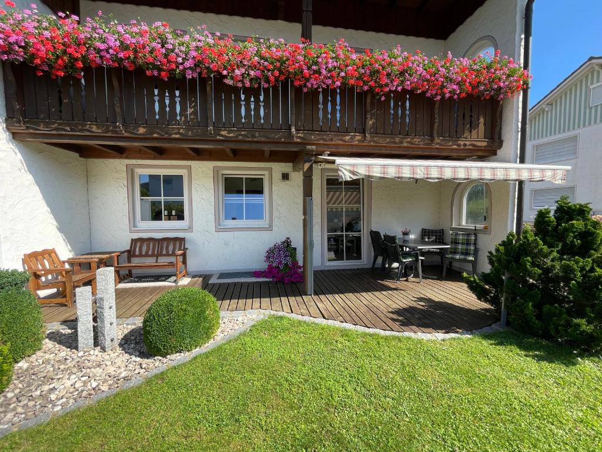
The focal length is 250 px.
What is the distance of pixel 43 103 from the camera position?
13.8 feet

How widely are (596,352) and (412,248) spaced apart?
309 cm

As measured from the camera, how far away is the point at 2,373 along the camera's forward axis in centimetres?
222

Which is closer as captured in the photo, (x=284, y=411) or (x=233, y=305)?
(x=284, y=411)

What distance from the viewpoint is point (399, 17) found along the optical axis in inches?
282

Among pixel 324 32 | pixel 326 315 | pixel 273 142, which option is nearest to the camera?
pixel 326 315

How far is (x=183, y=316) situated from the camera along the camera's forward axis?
115 inches

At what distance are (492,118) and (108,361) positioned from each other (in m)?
7.87

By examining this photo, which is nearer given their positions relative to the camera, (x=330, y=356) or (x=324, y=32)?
(x=330, y=356)

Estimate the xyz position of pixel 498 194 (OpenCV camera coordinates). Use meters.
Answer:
(4.51, -0.72, 5.75)

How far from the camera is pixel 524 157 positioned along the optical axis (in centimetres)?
527

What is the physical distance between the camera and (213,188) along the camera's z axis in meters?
6.31

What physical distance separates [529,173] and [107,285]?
688 centimetres

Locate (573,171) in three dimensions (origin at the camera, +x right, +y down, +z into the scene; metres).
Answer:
(10.69, -2.13, 9.90)

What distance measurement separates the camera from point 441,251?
6.56m

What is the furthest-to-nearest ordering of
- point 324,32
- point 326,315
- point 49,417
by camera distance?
point 324,32 > point 326,315 > point 49,417

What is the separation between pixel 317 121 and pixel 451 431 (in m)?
4.75

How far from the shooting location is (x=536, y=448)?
1816 millimetres

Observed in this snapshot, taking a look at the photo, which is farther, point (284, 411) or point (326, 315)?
point (326, 315)

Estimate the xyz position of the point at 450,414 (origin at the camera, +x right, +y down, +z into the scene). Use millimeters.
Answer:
(1246, 1570, 2102)

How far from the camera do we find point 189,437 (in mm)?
1902

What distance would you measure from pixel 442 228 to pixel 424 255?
3.15ft

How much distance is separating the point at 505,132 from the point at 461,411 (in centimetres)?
578
